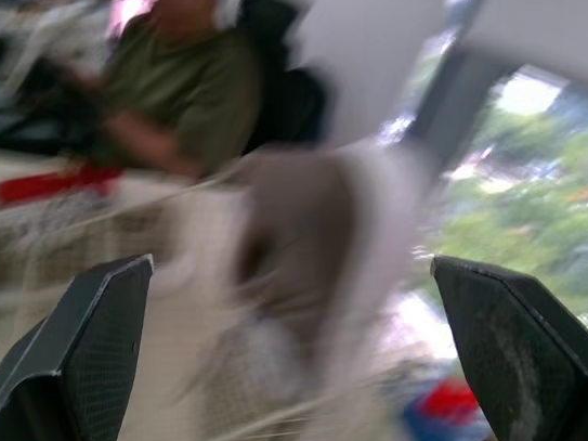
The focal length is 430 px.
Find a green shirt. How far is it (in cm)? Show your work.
Position in the image: (196, 90)
Opposite edges: (157, 125), (229, 30)
Size in pixels = sqrt((229 - 157)**2 + (125 - 30)**2) = 119 px
Physical size ~ 25.4 cm
Distance = focal length * physical size / size in pixels = 430 * 25.4 / 119 = 91.8 cm
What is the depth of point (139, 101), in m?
0.939
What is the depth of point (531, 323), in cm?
6.8
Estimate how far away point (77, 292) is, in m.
0.075
